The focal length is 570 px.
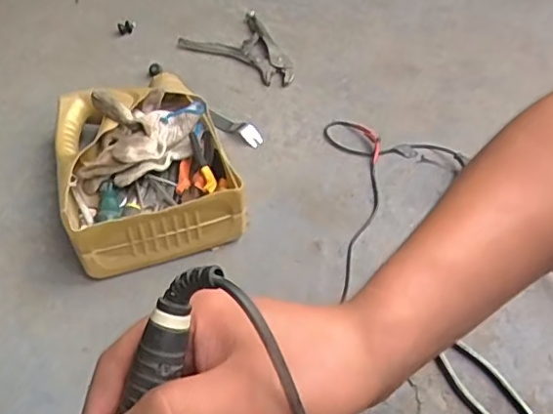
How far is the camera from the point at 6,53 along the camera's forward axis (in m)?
0.986

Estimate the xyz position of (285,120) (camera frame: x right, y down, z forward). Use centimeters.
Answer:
(1.5, -13.6, 88.9)

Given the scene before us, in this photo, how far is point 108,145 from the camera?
736mm

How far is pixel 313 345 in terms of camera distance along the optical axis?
0.750ft

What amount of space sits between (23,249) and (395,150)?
0.529m

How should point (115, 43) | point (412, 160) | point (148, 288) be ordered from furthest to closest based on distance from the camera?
point (115, 43), point (412, 160), point (148, 288)

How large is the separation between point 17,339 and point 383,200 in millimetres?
487

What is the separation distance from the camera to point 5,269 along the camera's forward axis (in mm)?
688

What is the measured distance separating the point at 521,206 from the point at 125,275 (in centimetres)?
50.4

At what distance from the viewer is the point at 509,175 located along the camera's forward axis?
288 mm

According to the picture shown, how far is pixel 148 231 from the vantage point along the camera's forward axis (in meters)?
0.649

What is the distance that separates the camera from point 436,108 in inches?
36.26

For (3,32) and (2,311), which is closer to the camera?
(2,311)

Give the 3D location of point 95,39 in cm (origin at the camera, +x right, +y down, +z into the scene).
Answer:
(-32.6, -30.1, 101.6)

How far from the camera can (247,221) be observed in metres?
0.741

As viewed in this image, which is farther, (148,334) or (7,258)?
(7,258)

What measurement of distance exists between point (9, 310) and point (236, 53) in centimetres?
56.9

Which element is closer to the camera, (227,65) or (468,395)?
(468,395)

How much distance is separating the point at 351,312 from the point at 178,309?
7.7 cm

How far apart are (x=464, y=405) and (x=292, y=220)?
0.304m

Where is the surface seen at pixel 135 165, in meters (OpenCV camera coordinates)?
(-0.183, -0.054, 0.734)

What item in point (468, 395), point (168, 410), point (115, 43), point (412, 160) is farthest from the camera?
point (115, 43)

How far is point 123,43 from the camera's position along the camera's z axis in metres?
1.013
